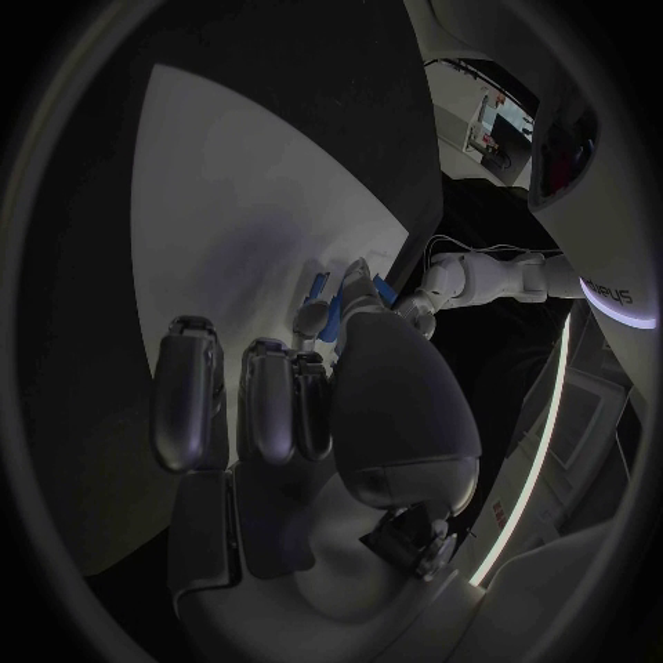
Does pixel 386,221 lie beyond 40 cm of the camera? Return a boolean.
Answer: false
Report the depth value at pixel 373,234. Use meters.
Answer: 0.216 m
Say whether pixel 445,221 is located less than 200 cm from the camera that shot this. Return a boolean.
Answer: true
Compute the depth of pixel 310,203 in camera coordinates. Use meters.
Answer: 0.114 m
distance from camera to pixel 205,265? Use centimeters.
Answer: 8.0 cm
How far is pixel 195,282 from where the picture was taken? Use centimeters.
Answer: 8.0 cm
